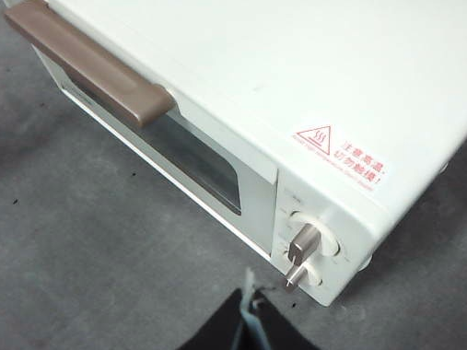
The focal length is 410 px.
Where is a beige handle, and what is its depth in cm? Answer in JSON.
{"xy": [140, 100], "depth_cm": 24.8}
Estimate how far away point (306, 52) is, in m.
0.242
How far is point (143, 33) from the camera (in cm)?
25.1
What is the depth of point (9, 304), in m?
0.387
